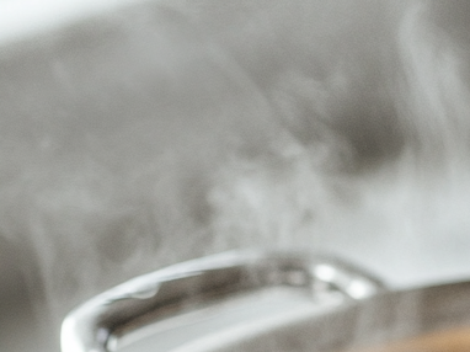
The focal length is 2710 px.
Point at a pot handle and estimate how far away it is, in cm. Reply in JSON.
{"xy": [191, 297], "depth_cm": 62.9}
